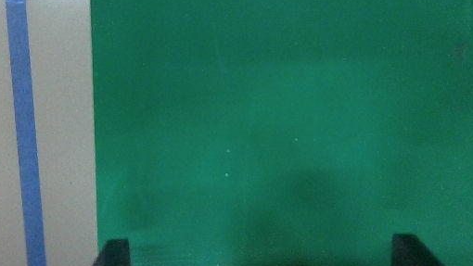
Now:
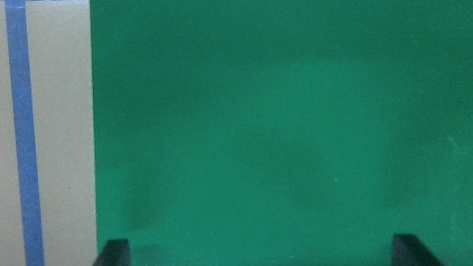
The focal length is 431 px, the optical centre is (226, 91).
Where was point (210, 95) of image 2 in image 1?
[211, 90]
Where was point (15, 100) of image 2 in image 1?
[16, 96]
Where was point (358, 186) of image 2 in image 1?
[361, 182]
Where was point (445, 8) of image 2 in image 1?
[449, 2]
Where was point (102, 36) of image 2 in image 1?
[103, 31]
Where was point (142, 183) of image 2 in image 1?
[143, 179]
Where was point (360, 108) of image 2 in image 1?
[363, 104]
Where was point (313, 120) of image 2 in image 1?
[316, 115]
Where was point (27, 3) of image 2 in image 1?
out of view
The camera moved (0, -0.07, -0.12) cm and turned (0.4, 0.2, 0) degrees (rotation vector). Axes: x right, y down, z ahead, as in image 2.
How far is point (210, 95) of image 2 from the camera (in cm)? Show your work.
In image 1: (211, 90)
Lens distortion: small
Without the rotation = (211, 90) rotated by (-0.4, -0.2, 0) degrees = (209, 93)
Disparity in y = 93 - 95 = -2 px, too small to triangulate
Depth by eye ≈ 15.1 cm
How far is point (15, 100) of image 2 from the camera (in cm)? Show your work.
In image 1: (16, 96)
Lens distortion: small
Without the rotation = (16, 96) rotated by (-0.4, -0.2, 0) degrees = (14, 99)
Disparity in x = 14 - 15 = -1 px, too small to triangulate
Depth by eye ≈ 22.1 cm
